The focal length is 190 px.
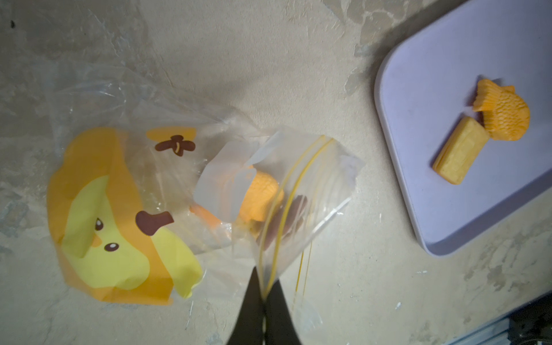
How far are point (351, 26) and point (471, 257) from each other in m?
0.297

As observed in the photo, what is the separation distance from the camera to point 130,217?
148 millimetres

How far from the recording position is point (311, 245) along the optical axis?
0.196m

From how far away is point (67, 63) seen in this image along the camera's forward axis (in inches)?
5.00

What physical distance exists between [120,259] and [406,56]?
0.285 meters

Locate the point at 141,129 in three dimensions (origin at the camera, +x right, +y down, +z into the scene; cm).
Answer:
(-9.2, -2.6, 14.1)

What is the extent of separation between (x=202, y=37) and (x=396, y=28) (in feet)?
0.511

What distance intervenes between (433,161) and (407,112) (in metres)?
0.060

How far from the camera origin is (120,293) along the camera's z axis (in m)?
0.163

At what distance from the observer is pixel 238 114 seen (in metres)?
0.153

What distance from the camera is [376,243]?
8.25 inches

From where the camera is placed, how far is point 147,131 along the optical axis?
0.465 feet

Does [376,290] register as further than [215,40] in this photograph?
Yes

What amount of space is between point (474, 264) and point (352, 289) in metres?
0.170

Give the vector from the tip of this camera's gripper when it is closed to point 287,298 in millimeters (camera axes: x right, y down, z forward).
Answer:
(20, 80, 111)

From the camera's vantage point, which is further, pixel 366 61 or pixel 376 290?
pixel 376 290

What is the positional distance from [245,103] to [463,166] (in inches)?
8.80

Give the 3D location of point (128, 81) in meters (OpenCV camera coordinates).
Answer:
(-0.097, -0.056, 0.135)

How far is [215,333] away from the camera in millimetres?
201

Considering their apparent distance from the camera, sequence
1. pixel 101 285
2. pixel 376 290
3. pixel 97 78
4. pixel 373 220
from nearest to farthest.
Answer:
1. pixel 97 78
2. pixel 101 285
3. pixel 373 220
4. pixel 376 290

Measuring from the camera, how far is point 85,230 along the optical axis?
0.459ft

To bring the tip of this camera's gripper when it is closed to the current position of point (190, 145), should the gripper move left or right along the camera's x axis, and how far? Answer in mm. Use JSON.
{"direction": "left", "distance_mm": 60}

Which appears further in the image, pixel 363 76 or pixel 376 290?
pixel 376 290

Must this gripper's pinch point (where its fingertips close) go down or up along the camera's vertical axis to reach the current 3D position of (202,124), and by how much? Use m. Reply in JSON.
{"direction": "up", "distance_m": 0.082}

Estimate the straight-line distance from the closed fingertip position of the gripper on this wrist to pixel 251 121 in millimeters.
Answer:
106

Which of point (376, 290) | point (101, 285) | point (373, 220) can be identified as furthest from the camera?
point (376, 290)

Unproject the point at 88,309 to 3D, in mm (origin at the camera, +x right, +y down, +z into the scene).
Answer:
(-159, 119, 171)
